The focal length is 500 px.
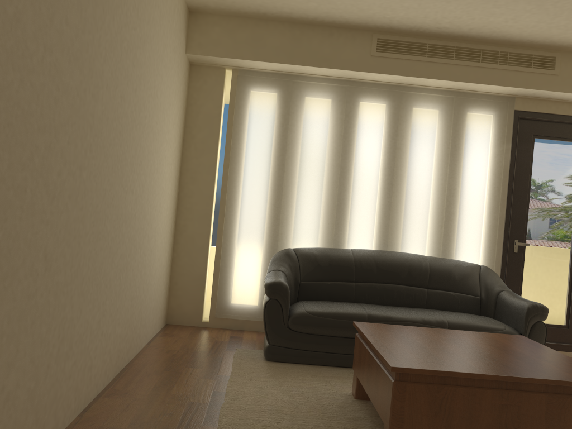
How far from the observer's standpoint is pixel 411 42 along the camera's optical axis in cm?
475

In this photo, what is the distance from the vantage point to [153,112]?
12.0ft

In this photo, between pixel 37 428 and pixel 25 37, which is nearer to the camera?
pixel 25 37

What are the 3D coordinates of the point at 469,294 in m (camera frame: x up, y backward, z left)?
(-0.74, -4.57, -1.69)

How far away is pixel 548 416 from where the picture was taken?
7.86 feet

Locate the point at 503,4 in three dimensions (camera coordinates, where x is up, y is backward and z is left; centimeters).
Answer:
(167, -395, -173)

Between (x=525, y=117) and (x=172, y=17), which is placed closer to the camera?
(x=172, y=17)

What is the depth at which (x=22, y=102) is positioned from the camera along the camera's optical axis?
5.76 ft

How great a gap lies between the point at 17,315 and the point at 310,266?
2.97 m

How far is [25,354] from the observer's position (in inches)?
77.3

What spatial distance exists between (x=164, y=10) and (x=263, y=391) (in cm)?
282

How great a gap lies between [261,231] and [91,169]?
258 centimetres

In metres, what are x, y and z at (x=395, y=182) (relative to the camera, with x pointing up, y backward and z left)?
(0.32, -4.99, -1.11)

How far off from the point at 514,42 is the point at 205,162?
317 centimetres

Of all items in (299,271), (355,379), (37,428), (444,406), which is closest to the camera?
(37,428)

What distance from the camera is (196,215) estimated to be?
494 cm

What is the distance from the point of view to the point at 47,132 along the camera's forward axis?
1.97 metres

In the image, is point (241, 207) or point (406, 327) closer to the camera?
point (406, 327)

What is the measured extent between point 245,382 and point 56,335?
4.87ft

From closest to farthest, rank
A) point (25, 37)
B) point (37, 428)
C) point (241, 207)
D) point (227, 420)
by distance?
point (25, 37), point (37, 428), point (227, 420), point (241, 207)

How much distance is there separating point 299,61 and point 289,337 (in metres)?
2.54

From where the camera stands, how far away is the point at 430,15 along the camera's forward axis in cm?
428

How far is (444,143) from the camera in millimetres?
5019
